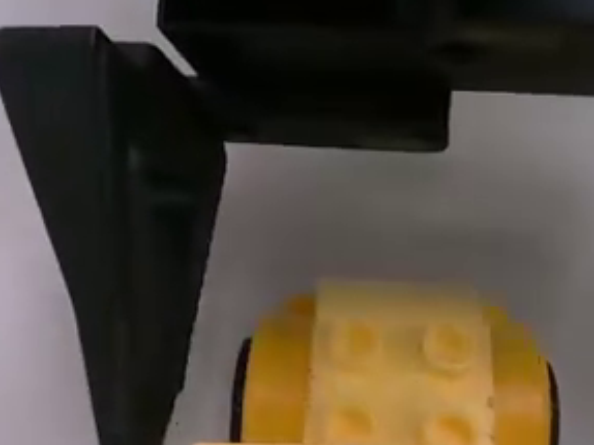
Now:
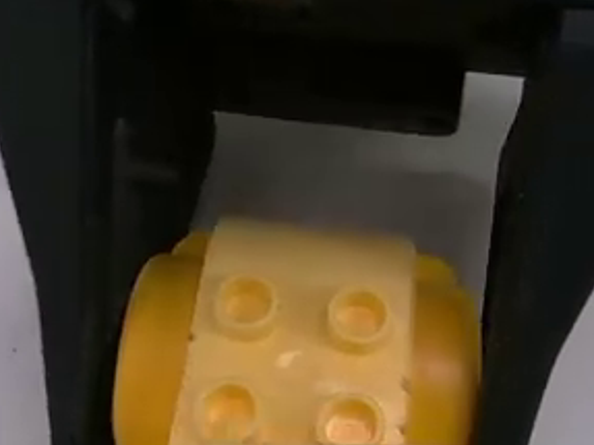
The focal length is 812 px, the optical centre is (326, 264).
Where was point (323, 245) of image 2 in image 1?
[397, 296]
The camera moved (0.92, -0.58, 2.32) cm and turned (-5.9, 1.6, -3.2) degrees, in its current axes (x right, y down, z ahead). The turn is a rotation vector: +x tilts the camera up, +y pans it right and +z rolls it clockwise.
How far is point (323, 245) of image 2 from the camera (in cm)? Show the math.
Same point in image 1: (397, 296)
Lens distortion: small
Without the rotation = (397, 296) rotated by (5.9, -1.6, 3.2) degrees = (375, 216)
Disparity in x = 375 - 323 = 52 px
Pixels from centre = 375 - 326 = 49 px
Depth = (focal length * move right - pixels from centre * move ahead) / disparity = (812 * 0.92 - 49 * 2.32) / 52 = (747.04 - 113.68) / 52 = 633.36 / 52 = 12.2 cm
